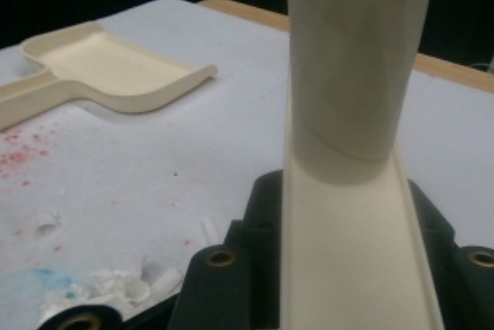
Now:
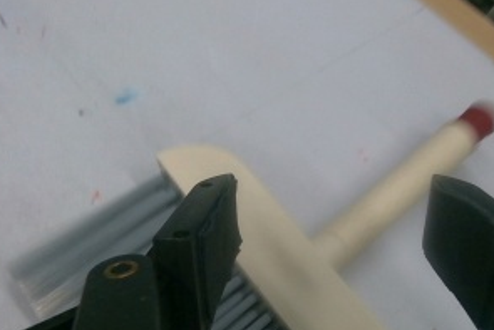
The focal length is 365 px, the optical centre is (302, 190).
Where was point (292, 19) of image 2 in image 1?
[474, 164]
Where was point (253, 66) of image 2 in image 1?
[486, 221]
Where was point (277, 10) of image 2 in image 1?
[457, 161]
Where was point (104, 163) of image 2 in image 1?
out of view
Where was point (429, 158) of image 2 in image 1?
out of view
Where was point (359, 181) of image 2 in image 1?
out of view
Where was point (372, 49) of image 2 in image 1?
out of view
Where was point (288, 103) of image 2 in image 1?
out of view
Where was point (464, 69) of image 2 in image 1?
out of view
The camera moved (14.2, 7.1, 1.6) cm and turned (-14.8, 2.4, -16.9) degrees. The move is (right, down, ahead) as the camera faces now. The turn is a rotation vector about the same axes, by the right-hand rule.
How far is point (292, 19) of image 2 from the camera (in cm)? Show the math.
Same point in image 1: (474, 164)
Lens distortion: small
Without the rotation = (474, 164) rotated by (14.8, -2.4, 16.9) degrees = (475, 119)
Disparity in x = 475 - 292 = 183 px
Pixels from centre = 475 - 302 = 173 px
Depth = (focal length · move right - pixels from centre · move ahead) / disparity = (365 · 14.2 - 173 · 1.6) / 183 = (5183 - 276.8) / 183 = 4906.2 / 183 = 26.8 cm
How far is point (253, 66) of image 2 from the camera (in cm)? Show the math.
Same point in image 1: (486, 221)
Lens distortion: small
Without the rotation = (486, 221) rotated by (14.8, -2.4, 16.9) degrees = (463, 177)
Disparity in x = 463 - 253 = 210 px
Pixels from centre = 463 - 302 = 161 px
Depth = (focal length · move right - pixels from centre · move ahead) / disparity = (365 · 14.2 - 161 · 1.6) / 210 = (5183 - 257.6) / 210 = 4925.4 / 210 = 23.5 cm
